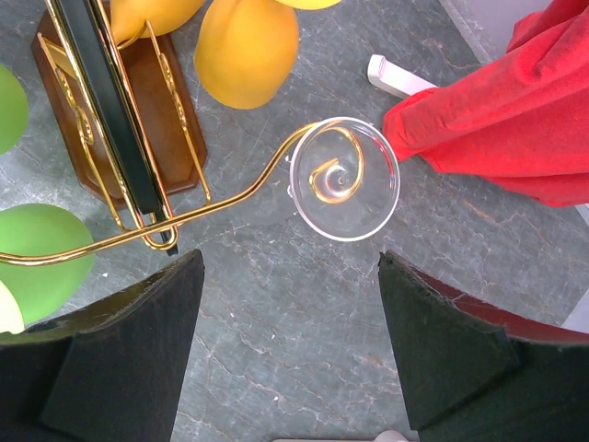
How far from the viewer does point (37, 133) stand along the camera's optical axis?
37.1cm

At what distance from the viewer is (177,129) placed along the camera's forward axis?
402 millimetres

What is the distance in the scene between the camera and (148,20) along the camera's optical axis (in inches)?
13.16

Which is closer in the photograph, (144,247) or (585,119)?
(585,119)

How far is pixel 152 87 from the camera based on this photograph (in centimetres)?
39.4

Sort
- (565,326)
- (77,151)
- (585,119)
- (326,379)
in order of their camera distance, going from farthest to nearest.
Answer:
1. (565,326)
2. (326,379)
3. (77,151)
4. (585,119)

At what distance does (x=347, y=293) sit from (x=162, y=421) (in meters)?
0.393

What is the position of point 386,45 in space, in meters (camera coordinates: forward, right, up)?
(0.490, 0.126, 0.242)

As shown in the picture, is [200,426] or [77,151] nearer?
[77,151]

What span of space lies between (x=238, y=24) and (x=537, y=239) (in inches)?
22.38

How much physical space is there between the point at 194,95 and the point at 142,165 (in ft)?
0.938

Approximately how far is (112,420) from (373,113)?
0.473 meters

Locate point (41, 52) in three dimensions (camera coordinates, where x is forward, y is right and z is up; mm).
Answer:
(367, -261, 176)

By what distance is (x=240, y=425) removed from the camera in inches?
17.27

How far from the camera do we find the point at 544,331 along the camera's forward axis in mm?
72

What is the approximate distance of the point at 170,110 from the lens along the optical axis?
1.312 ft

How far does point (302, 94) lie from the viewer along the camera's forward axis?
45.6 centimetres
